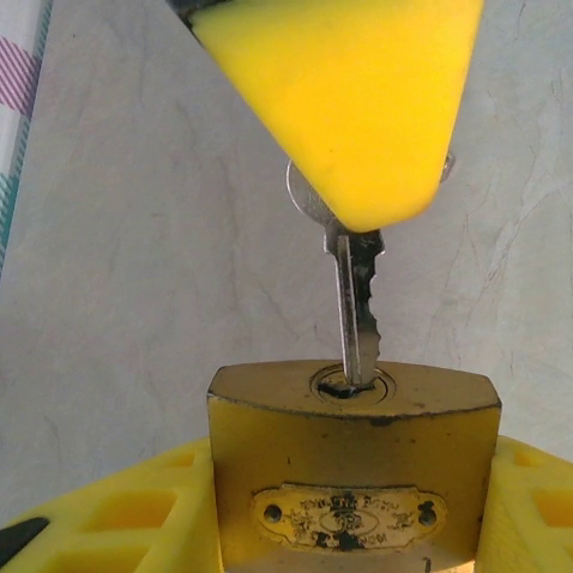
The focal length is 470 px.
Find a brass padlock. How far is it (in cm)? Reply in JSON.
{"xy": [353, 460], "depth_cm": 7.0}
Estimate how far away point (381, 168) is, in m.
0.067
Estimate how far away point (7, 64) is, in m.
0.603
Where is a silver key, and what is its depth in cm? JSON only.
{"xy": [357, 314], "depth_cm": 7.7}
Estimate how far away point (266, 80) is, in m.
0.054
